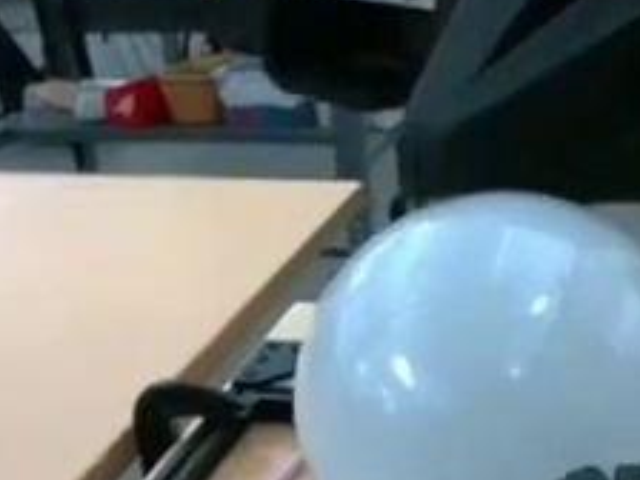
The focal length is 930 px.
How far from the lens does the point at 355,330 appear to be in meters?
0.127

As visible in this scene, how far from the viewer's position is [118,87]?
2.602 m

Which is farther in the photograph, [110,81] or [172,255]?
[110,81]

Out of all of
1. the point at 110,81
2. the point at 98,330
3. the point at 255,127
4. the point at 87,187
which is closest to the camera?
the point at 98,330

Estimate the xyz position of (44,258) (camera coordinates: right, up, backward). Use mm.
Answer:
(-256, -21, -966)

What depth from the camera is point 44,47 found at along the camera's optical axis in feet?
9.887

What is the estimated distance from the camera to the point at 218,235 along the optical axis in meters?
0.973

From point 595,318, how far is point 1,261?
916mm

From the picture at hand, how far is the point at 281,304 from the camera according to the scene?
0.863 m

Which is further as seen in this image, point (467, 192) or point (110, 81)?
point (110, 81)

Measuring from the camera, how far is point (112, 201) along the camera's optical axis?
3.684 ft

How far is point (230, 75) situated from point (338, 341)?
7.883 ft

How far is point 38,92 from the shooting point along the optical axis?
2.849 m

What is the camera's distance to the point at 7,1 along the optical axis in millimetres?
3128

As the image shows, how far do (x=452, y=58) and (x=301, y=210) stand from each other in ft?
2.842

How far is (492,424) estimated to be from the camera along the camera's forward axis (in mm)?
113

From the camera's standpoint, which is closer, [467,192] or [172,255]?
[467,192]

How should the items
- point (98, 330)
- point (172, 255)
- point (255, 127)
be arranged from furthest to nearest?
point (255, 127)
point (172, 255)
point (98, 330)

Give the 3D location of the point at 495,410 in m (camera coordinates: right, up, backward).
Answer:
(0.022, -0.021, -0.113)

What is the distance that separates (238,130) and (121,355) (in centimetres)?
171.5

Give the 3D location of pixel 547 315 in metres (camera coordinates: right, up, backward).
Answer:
(0.029, -0.010, -0.116)
